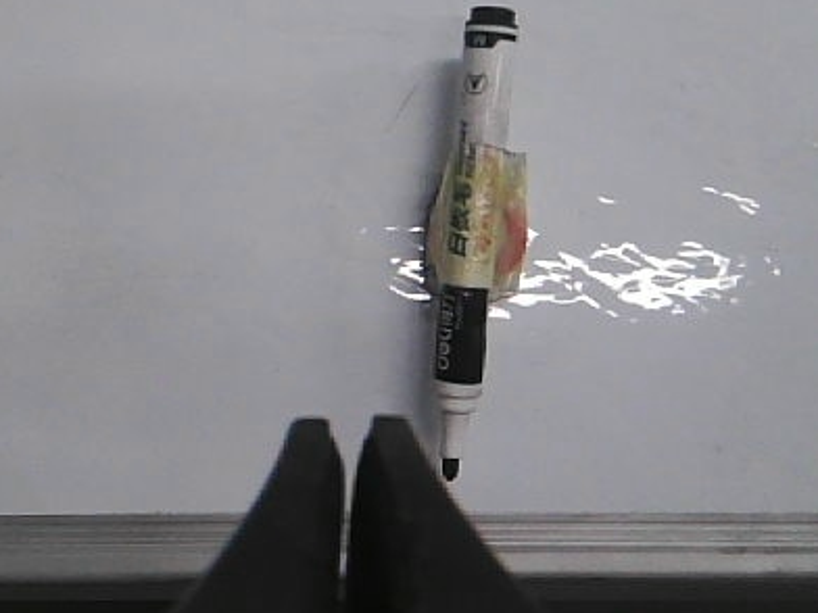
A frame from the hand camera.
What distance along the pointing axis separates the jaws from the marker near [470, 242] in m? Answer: about 0.167 m
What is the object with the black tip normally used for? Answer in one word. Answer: Writing
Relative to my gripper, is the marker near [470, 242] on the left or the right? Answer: right
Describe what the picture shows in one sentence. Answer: A black and white marker with tape around its middle is on a whitish, shiny surface, with two dark gripper fingers at the bottom of the view.
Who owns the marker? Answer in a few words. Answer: Can't tell from the photo.
